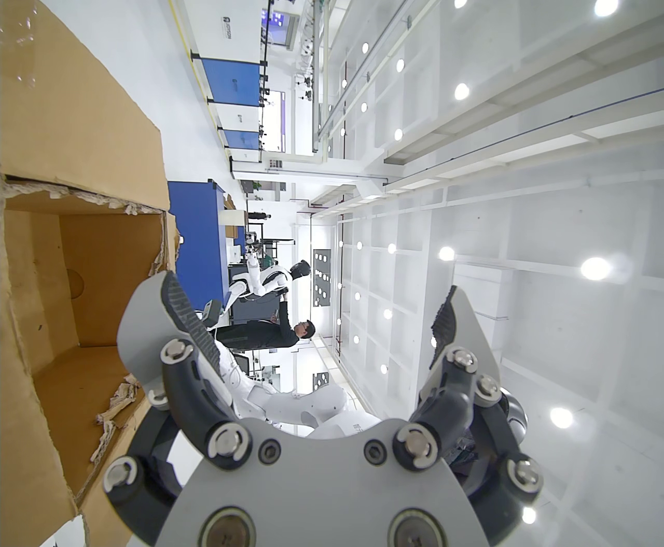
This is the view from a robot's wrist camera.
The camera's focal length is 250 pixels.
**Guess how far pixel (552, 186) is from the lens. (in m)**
I'd say 4.705 m.

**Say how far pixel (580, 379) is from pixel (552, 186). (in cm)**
About 380.0 cm apart.

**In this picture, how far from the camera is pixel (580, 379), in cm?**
The camera is 433.8 cm from pixel (580, 379).

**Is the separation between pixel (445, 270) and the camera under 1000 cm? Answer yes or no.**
Yes

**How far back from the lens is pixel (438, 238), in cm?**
It's about 724.3 cm away.

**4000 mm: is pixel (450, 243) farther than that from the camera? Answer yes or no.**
Yes

